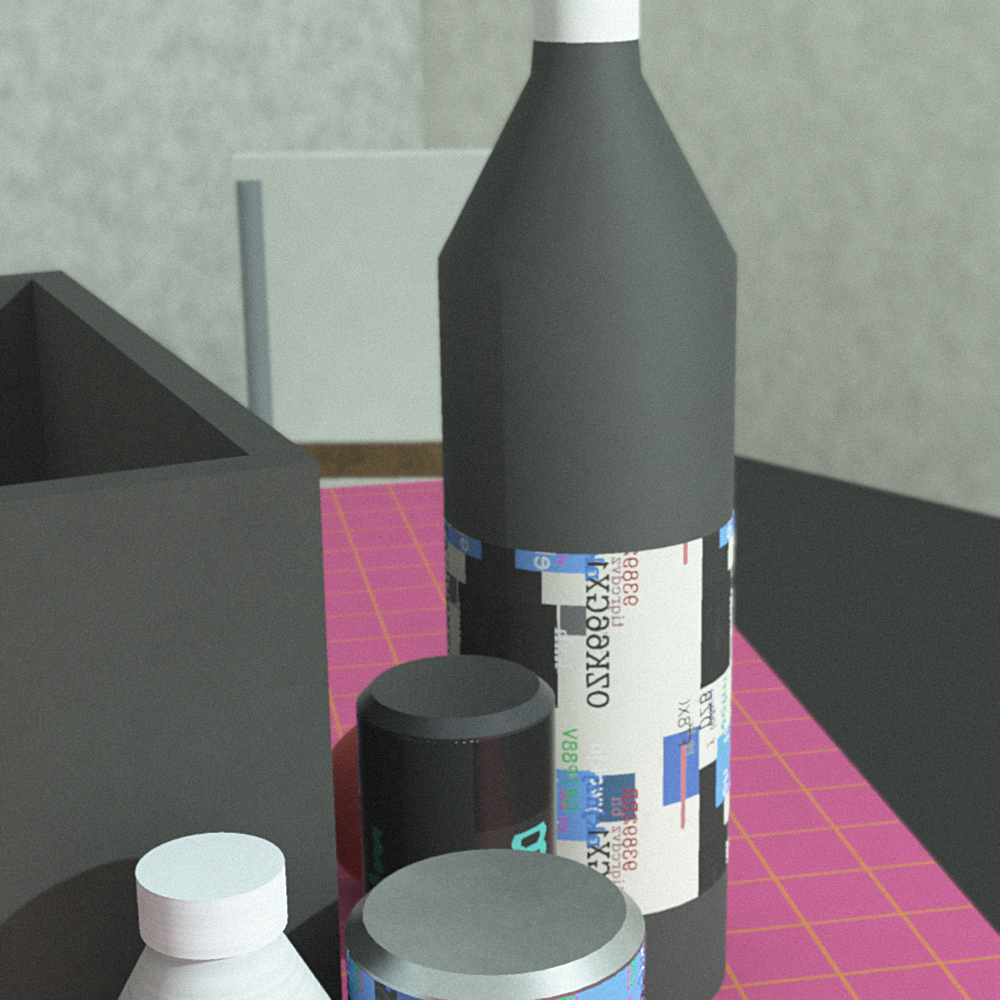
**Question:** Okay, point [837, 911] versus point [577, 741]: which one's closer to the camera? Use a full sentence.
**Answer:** Comparing how far point [837, 911] and point [577, 741] are from the camera, the nearer is point [577, 741].

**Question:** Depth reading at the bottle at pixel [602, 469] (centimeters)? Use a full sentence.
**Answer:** The z-distance from the camera to the bottle at pixel [602, 469] is 57.3 cm.

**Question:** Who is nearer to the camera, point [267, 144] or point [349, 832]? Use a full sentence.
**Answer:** Measured from the camera, the closer of point [267, 144] and point [349, 832] is point [349, 832].

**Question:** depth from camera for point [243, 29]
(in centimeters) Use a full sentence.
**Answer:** In camera coordinates, point [243, 29] has a depth of 434.1 cm.

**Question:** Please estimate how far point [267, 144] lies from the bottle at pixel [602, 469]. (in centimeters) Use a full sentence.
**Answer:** Measured in 3D, the distance from point [267, 144] to the bottle at pixel [602, 469] is 398.1 cm.

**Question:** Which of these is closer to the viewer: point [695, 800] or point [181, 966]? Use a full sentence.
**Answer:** Weighing point [695, 800] against point [181, 966] for camera distance, the nearer is point [181, 966].

